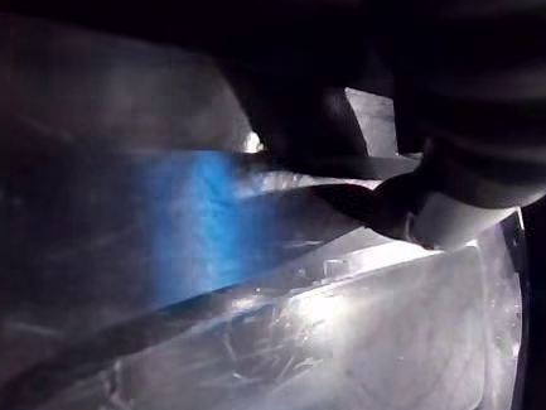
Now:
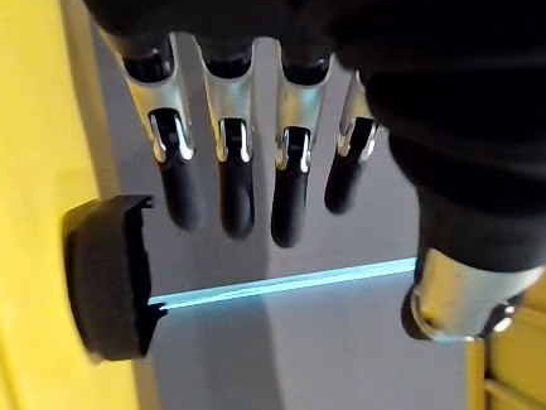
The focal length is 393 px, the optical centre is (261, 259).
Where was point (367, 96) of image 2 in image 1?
on the gripper
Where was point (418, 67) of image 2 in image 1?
on the gripper
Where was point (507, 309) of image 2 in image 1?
on the gripper
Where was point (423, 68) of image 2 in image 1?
on the gripper
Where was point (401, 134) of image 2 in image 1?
on the gripper
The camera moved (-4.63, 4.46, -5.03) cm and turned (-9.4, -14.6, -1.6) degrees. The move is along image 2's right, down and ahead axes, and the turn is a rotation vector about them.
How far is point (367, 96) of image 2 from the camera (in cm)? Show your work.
Same point in image 1: it moves with the camera, so can't triangulate
Depth by eye ≈ 6.3 cm
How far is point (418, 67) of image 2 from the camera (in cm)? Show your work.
Same point in image 1: it moves with the camera, so can't triangulate
Depth by eye ≈ 5.5 cm
